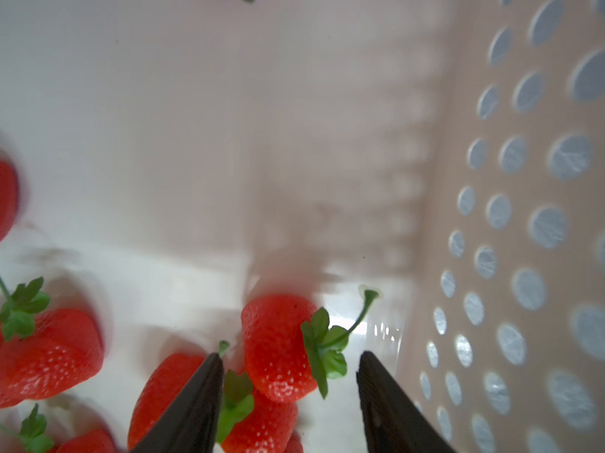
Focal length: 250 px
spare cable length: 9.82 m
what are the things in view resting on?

They're on a smooth, pale surface.

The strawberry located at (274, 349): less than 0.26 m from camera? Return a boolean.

true

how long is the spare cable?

The spare cable is 9.82 m long.

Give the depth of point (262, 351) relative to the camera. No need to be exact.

~0.11 m

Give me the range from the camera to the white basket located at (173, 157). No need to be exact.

~0.11 m

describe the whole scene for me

Several red strawberries with green tops lie toward the left and bottom of a pale surface. A whitish wall full of round holes runs down the right side. Two dark gripper fingertips reach in from the bottom edge.

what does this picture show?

A close-up from a gripper camera of red strawberries with green leaves on a pale surface, next to a perforated white wall.

